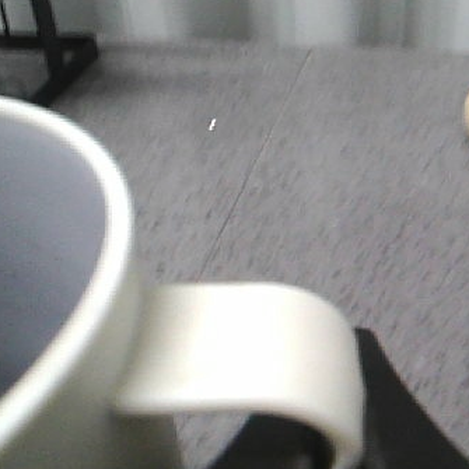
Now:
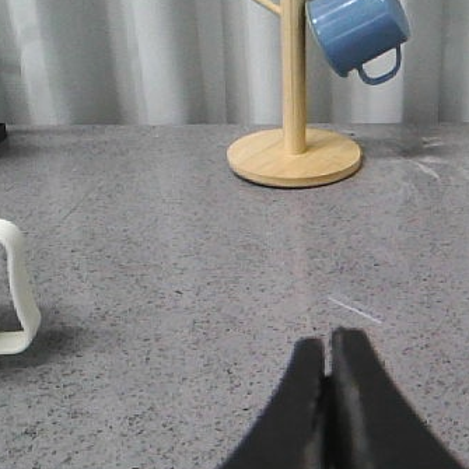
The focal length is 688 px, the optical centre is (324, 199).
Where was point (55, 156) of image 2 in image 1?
[175, 96]
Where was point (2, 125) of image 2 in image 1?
[90, 39]
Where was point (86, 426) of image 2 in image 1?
out of view
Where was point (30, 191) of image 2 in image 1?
[149, 166]
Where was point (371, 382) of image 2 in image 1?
on the gripper
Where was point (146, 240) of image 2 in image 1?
[385, 305]
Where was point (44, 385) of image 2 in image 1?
out of view
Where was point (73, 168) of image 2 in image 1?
[209, 123]
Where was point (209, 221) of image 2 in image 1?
out of view
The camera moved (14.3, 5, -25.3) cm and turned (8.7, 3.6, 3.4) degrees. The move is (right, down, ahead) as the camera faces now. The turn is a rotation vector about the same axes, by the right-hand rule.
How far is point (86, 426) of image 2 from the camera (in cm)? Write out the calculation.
Match in image 1: out of view, so can't triangulate
Depth by eye: about 33.5 cm
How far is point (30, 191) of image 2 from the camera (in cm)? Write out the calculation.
Match in image 1: (149, 166)
Lens distortion: small
Corrected for the turn = (149, 166) rotated by (-8.7, -3.6, -3.4) degrees = (102, 283)
Shift in y = 283 - 191 = 92 px
Pixels from centre = 283 - 199 = 84 px
Depth = (focal length * move down - pixels from centre * move ahead) / shift = (688 * 5 - 84 * (-25.3)) / 92 = (3440 - (-2125.2)) / 92 = 5565.2 / 92 = 60.5 cm
